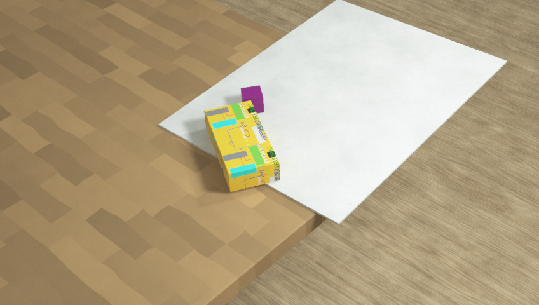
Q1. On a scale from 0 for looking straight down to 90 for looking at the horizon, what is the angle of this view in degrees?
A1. 49 degrees.

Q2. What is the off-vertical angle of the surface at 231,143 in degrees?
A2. 90 degrees.

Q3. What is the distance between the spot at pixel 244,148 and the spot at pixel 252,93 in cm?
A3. 11.6 centimeters.

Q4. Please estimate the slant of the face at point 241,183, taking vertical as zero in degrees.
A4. 0 degrees.

